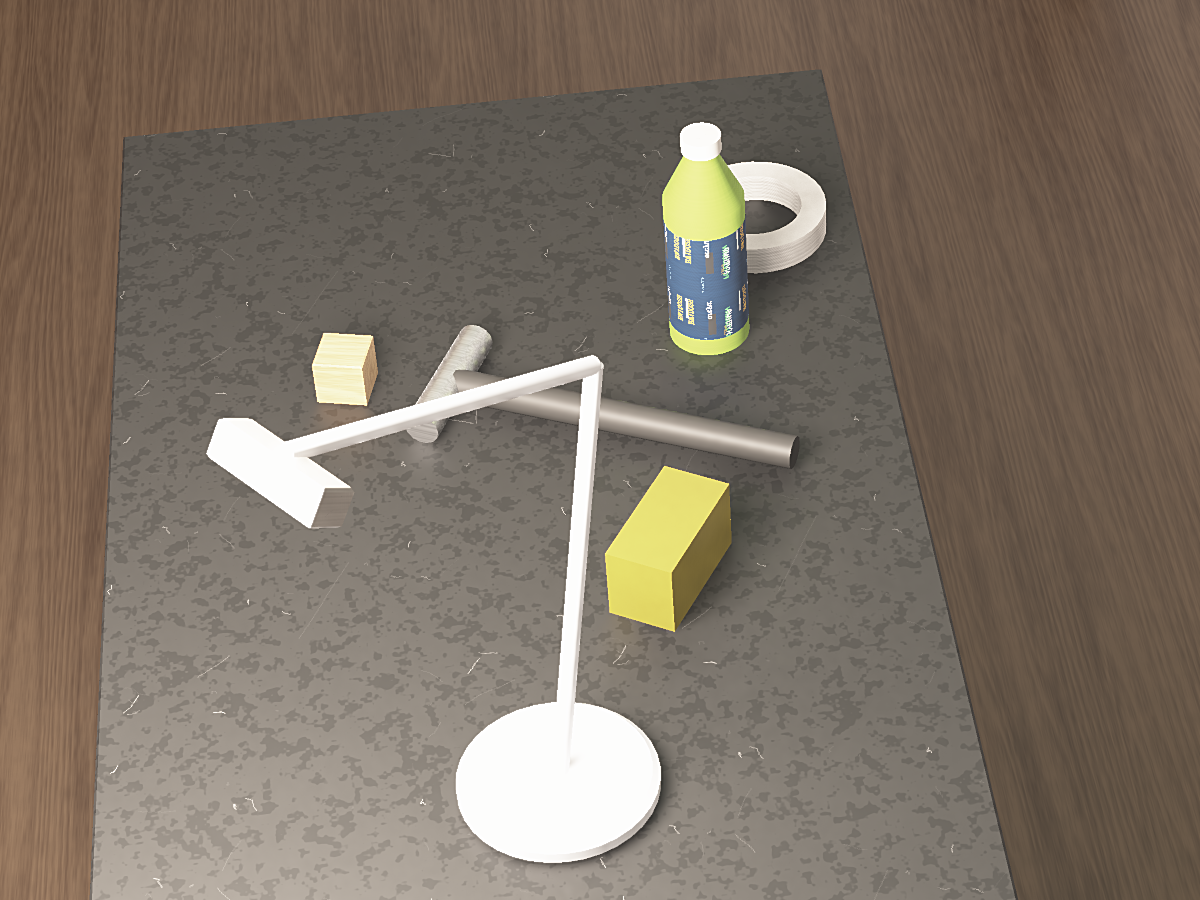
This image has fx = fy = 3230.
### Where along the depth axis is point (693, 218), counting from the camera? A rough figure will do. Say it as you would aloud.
eight feet

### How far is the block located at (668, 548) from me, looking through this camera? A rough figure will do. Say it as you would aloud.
seven feet

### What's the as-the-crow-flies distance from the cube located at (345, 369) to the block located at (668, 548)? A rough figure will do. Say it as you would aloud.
one foot

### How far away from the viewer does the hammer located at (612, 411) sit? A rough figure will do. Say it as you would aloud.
eight feet

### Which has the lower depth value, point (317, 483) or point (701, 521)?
point (317, 483)

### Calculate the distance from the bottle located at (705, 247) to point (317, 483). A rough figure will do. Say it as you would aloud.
two feet

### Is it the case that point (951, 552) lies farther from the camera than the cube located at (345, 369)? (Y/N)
Y

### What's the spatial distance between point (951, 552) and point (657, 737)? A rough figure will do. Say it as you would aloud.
three feet

